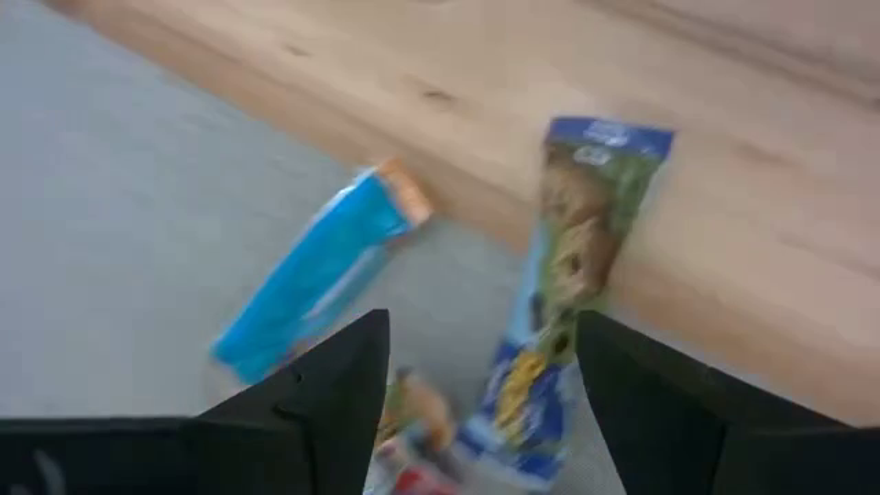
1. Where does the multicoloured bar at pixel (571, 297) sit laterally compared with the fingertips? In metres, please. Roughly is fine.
Something like 0.04 m to the right.
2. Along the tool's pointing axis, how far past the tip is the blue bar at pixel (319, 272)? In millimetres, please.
80 mm along the approach axis.
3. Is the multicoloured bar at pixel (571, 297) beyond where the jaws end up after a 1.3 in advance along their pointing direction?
yep
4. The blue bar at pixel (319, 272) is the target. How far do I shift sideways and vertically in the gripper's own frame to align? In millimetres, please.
Move the gripper 63 mm to the left and 21 mm down.
